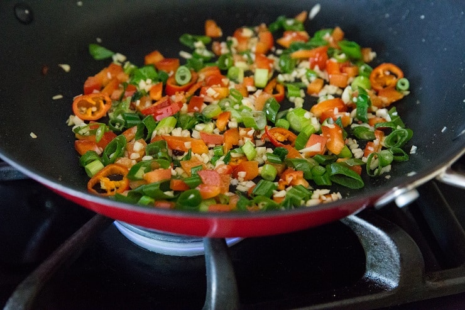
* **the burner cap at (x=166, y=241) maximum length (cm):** 7.1
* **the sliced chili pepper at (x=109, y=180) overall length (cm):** 2.6
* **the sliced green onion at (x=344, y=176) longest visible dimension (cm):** 2.5
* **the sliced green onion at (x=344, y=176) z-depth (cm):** 42.4
